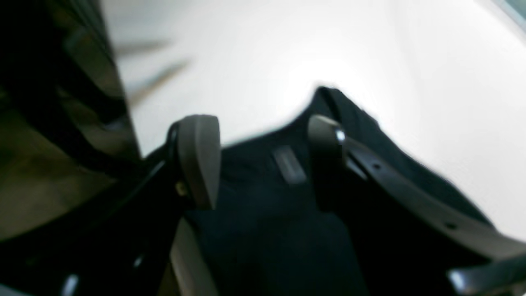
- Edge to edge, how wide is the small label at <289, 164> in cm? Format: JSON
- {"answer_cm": 2.2}
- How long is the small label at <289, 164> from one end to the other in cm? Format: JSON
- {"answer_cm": 4.6}
